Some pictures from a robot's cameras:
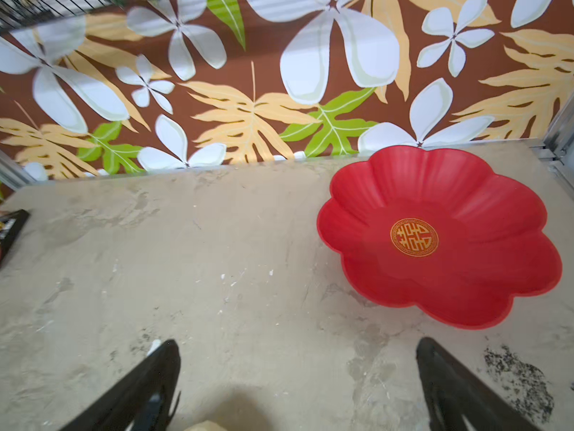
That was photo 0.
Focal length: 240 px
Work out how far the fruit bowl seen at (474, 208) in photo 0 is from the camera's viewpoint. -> approximately 13 in
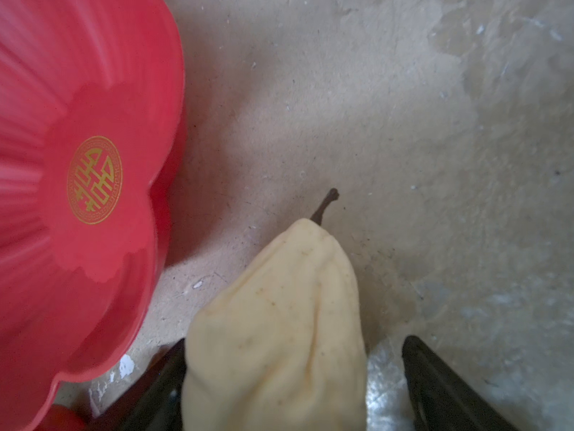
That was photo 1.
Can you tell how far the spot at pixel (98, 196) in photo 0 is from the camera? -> approximately 21 in
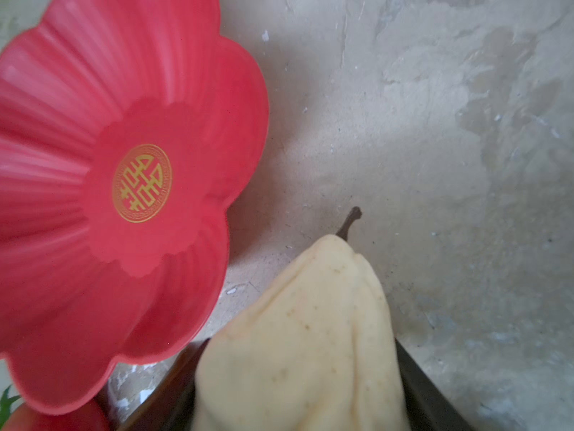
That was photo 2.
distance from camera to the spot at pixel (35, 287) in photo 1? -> approximately 7 in
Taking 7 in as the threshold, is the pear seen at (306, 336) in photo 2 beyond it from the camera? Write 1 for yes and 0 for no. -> 0
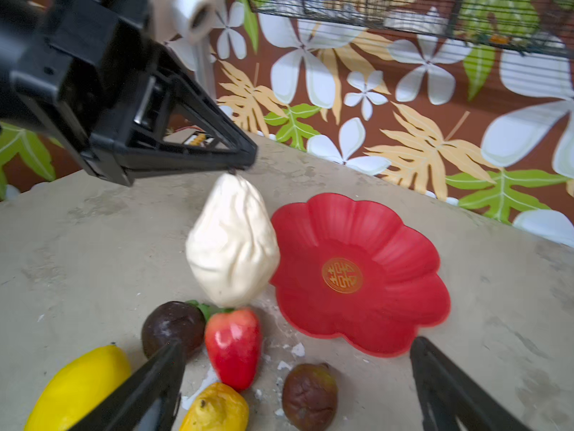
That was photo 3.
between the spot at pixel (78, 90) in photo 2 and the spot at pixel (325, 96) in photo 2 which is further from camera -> the spot at pixel (78, 90) in photo 2
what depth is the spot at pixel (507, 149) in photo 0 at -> approximately 15 in
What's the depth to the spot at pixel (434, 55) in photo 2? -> approximately 5 in
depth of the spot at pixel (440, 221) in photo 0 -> approximately 13 in
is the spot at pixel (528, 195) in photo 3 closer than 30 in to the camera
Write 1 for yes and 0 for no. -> 1
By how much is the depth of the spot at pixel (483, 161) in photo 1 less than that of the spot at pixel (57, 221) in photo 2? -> 4 in
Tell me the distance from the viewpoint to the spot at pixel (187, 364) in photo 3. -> approximately 11 in
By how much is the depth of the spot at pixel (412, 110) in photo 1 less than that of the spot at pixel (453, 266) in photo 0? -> 7 in
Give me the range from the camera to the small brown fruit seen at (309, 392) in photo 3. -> approximately 9 in
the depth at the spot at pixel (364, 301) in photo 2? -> approximately 3 in
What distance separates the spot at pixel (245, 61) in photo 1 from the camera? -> approximately 6 in
